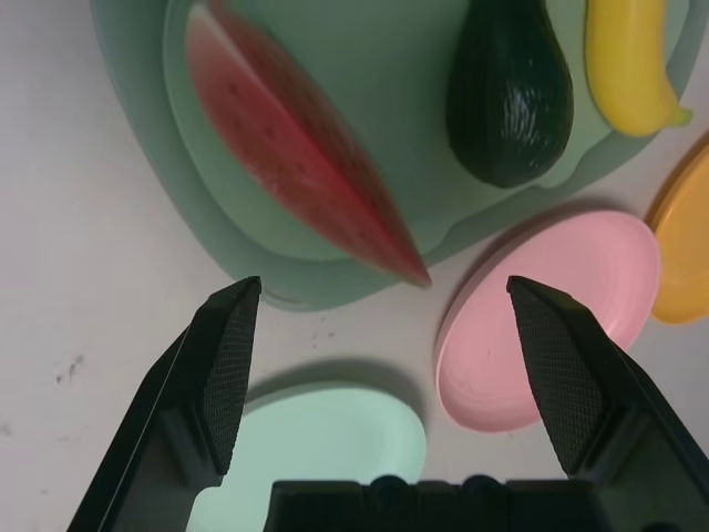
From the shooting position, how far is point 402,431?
0.992 ft

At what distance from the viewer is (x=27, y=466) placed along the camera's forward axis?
0.23 meters

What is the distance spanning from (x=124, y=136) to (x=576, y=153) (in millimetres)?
253

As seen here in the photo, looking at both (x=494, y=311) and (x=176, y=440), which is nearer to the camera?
(x=176, y=440)

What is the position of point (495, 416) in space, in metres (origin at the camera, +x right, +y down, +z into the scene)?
(0.114, 0.116, 0.334)

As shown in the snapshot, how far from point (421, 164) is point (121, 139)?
146 millimetres

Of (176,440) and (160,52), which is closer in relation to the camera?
(176,440)

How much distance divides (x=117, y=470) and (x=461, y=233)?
23.3cm

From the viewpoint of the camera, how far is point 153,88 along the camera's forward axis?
0.18 metres

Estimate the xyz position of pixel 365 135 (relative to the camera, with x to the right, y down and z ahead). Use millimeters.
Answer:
(8, -65, 219)

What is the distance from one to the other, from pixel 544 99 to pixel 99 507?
0.681ft

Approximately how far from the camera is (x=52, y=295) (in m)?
0.20

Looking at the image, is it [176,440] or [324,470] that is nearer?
[176,440]

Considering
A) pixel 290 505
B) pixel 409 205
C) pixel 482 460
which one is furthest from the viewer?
pixel 482 460

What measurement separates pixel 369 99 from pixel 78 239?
150 mm

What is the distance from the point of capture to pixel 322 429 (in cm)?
28.7

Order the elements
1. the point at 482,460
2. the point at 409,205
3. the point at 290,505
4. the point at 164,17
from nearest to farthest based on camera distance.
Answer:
the point at 290,505 < the point at 164,17 < the point at 409,205 < the point at 482,460

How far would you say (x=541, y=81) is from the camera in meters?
0.19

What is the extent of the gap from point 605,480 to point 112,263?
206 mm

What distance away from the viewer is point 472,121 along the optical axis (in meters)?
0.20

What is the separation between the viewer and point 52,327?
0.21 m

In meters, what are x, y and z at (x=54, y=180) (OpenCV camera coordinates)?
(-0.123, -0.036, 0.181)

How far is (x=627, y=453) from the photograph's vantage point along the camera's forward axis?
0.08 metres
